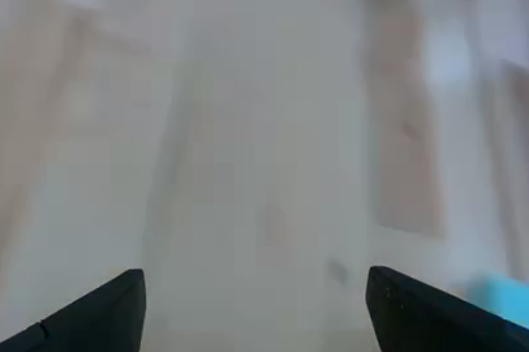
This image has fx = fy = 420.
Distance between end-effector fingertips and the light blue block at [510, 299], in cm?
12.2
